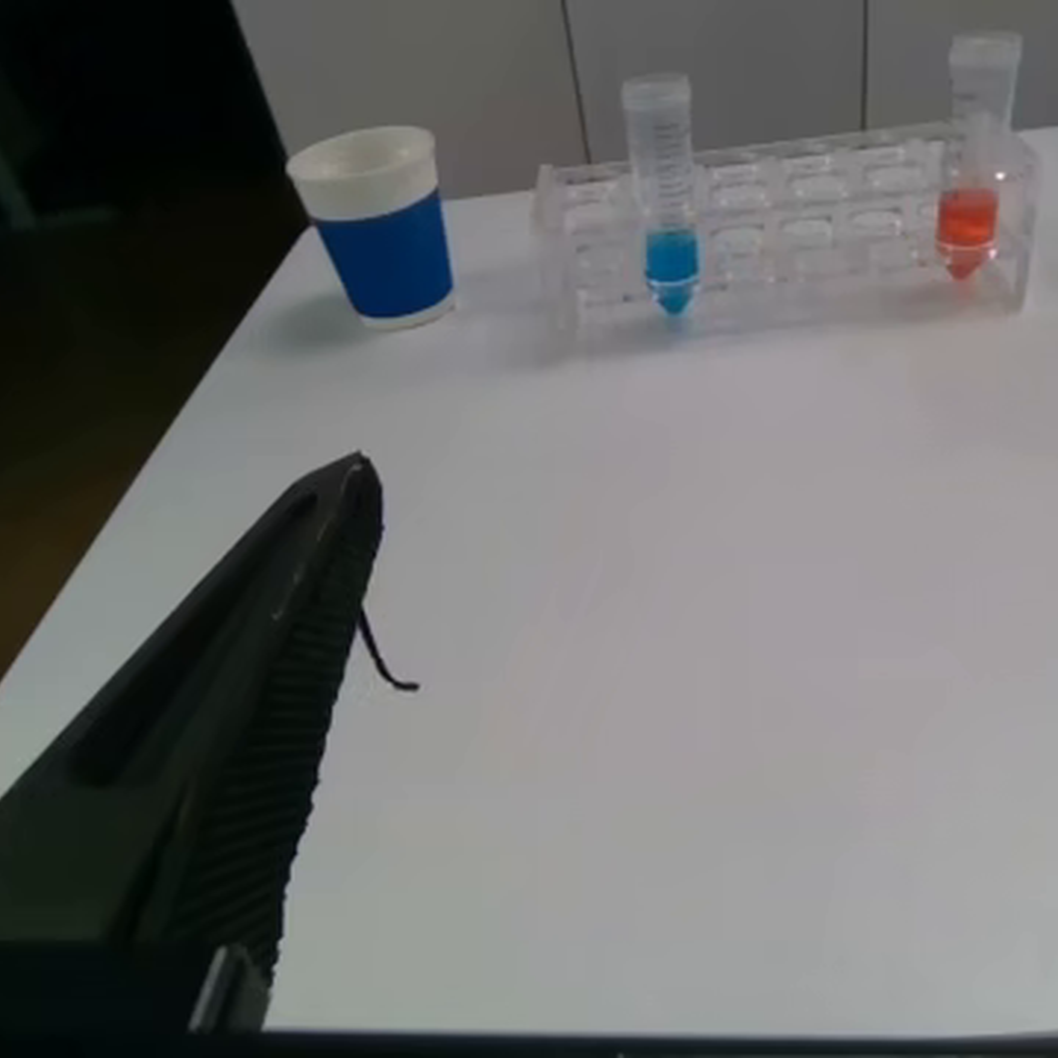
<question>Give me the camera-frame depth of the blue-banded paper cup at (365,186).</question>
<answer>18.7 in</answer>
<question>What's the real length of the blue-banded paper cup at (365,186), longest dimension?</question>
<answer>4.2 in</answer>
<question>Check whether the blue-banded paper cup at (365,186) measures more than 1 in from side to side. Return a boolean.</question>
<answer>true</answer>
